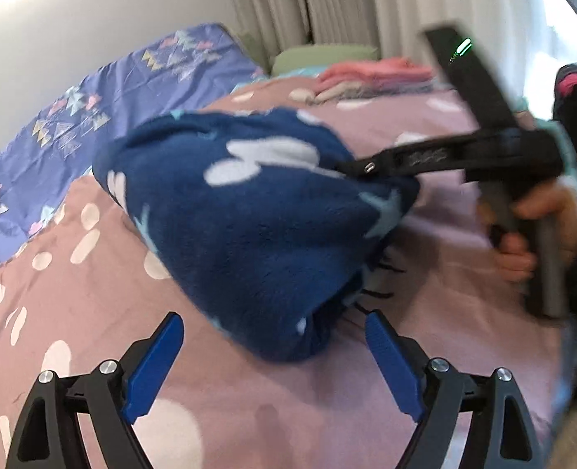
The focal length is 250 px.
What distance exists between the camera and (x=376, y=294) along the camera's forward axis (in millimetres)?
175

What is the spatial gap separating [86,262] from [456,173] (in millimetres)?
464

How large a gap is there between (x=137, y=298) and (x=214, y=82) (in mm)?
1067

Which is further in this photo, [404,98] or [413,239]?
[404,98]

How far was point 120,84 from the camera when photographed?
75.9cm

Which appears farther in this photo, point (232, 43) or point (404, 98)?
point (232, 43)

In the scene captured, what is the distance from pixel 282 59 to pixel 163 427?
4.557 feet

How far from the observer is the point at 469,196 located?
20.0 cm

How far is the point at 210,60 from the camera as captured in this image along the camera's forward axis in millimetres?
948

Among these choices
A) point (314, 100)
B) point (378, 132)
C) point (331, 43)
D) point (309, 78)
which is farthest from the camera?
point (331, 43)

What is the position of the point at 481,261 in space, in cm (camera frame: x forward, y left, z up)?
(16.1, -15.6, -1.9)

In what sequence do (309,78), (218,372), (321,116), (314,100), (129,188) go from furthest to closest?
1. (309,78)
2. (314,100)
3. (321,116)
4. (129,188)
5. (218,372)

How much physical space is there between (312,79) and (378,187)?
764 millimetres

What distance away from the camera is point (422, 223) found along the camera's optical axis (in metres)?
0.204

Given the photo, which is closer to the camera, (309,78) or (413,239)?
(413,239)

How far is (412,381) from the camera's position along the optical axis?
0.208 feet

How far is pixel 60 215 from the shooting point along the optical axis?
524 millimetres

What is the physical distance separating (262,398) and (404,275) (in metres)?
0.135

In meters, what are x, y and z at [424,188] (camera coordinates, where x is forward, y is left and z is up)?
(0.224, -0.134, 0.047)

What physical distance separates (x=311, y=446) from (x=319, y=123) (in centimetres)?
25.9

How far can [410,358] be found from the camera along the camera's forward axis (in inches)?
2.84

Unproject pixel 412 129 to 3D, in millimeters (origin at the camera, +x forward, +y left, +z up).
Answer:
(297, -169, 144)

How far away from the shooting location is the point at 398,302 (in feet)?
0.543
